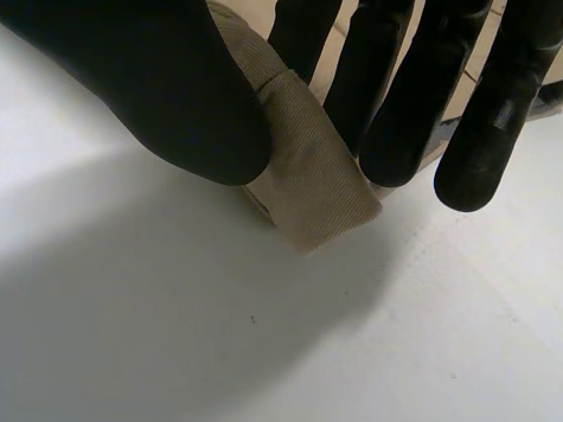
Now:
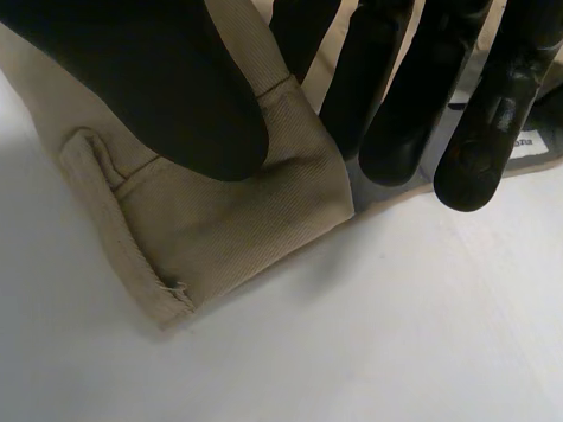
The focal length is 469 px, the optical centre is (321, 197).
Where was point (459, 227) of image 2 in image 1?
[519, 310]
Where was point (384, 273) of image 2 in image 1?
[463, 399]
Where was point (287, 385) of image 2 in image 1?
out of view
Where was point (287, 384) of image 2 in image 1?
out of view
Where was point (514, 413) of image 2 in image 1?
out of view
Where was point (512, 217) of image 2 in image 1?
out of view
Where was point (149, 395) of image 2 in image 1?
out of view
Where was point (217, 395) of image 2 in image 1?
out of view
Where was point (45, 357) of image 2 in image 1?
out of view
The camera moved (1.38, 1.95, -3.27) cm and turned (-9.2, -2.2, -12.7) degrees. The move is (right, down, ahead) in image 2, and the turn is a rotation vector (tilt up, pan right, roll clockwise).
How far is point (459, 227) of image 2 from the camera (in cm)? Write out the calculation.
Match in image 1: (519, 310)
Lens distortion: small
Without the rotation = (519, 310) rotated by (9.2, 2.2, 12.7) degrees = (512, 276)
Parallax in x = 512 - 459 = 53 px
Pixels from centre = 512 - 321 = 191 px
Depth = (focal length · move right - pixels from centre · move ahead) / parallax = (469 · 1.38 - 191 · (-3.27)) / 53 = (647.22 - (-624.57)) / 53 = 1271.79 / 53 = 24.0 cm
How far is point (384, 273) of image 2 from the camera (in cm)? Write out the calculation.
Match in image 1: (463, 399)
Lens distortion: small
Without the rotation = (463, 399) rotated by (9.2, 2.2, 12.7) degrees = (436, 343)
Parallax in y = 343 - 273 = 70 px
Pixels from centre = 343 - 197 = 146 px
Depth = (focal length · move down - pixels from centre · move ahead) / parallax = (469 · 1.95 - 146 · (-3.27)) / 70 = (914.55 - (-477.42)) / 70 = 1391.97 / 70 = 19.9 cm
